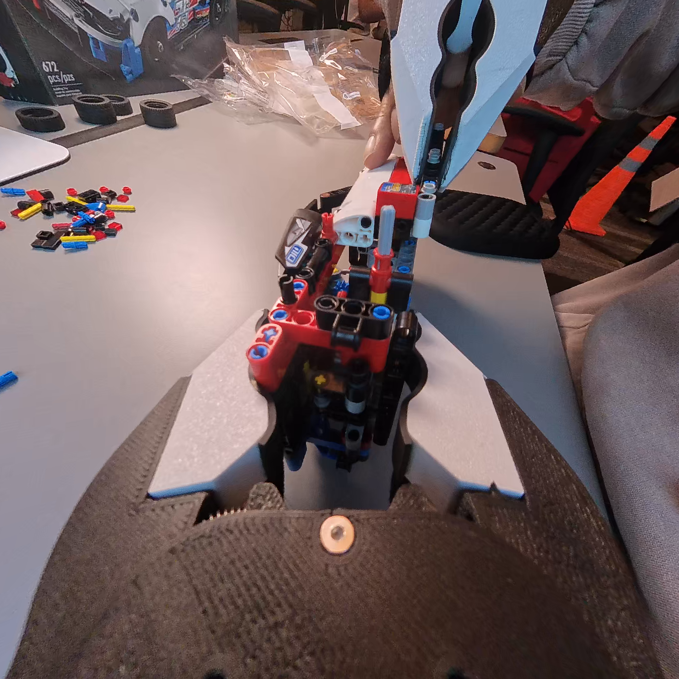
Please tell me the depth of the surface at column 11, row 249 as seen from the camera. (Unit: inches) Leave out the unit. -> 8.9
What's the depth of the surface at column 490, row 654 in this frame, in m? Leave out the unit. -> 0.038
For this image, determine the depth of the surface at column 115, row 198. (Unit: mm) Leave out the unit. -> 292
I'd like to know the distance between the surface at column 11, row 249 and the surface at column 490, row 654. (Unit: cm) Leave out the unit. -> 35.7
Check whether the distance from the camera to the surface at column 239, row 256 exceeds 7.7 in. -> yep
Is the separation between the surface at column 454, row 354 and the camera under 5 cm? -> nope
